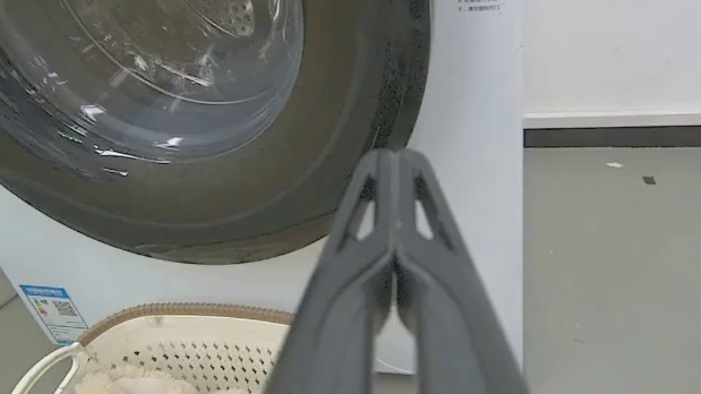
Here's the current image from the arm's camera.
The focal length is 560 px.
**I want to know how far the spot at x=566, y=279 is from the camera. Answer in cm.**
77.3 centimetres.

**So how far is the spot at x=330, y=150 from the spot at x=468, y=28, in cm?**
14.5 centimetres.

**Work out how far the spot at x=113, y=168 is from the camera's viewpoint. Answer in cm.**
54.3 centimetres.

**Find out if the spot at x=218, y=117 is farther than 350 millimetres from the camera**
Yes.

